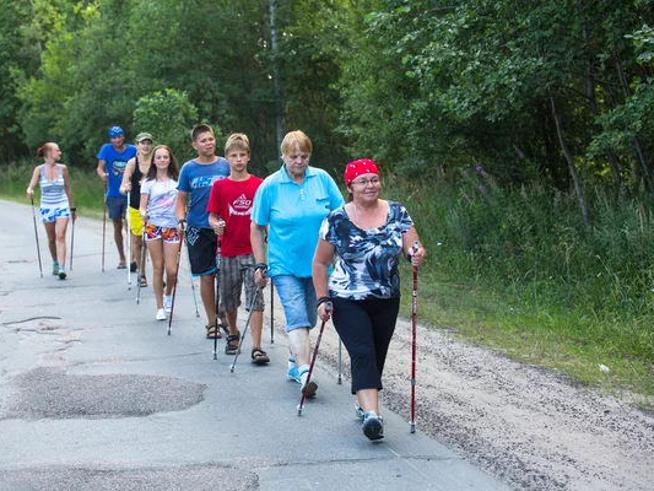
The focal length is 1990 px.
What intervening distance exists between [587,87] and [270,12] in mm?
37788

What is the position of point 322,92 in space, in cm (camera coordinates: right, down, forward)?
(-16, -512, 6675)

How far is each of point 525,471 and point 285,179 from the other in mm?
4595

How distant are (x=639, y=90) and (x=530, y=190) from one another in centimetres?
826

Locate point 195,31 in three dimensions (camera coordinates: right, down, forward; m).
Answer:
(-4.21, -6.87, 63.85)

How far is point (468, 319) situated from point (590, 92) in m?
6.11

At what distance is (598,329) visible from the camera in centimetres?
1872

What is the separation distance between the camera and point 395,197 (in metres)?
34.4

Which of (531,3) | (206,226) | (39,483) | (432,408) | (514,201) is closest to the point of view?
(39,483)

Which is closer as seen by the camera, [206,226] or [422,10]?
[206,226]

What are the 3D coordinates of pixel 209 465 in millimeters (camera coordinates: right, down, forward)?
(-690, 1290, 11652)

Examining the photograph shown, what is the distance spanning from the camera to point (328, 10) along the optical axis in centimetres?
5063

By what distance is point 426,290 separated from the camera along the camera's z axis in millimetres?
24665

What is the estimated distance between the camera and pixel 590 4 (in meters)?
22.7

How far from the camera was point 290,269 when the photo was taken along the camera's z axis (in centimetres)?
1501

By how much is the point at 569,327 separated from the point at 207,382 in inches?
186

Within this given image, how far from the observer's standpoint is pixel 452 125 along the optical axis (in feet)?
99.4

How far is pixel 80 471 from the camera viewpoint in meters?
11.5

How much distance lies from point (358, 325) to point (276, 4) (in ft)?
167

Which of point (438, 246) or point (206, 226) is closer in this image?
point (206, 226)

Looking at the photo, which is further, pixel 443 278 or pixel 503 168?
pixel 503 168

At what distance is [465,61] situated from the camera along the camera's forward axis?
24.3 meters

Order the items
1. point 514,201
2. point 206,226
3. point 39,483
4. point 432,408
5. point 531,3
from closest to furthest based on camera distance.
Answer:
point 39,483 < point 432,408 < point 206,226 < point 531,3 < point 514,201
